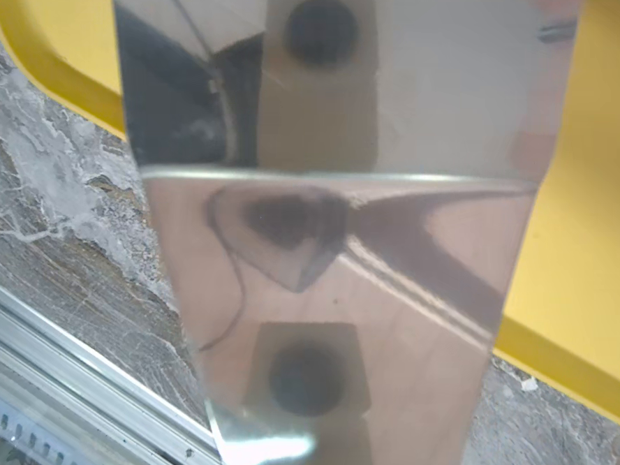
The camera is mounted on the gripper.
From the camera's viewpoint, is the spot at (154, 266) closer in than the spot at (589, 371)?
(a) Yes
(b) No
b
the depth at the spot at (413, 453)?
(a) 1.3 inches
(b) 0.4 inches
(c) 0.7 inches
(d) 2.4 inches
d
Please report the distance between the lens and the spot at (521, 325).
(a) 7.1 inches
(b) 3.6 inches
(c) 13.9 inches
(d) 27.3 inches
a
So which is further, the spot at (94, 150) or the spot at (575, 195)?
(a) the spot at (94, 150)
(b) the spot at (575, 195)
a
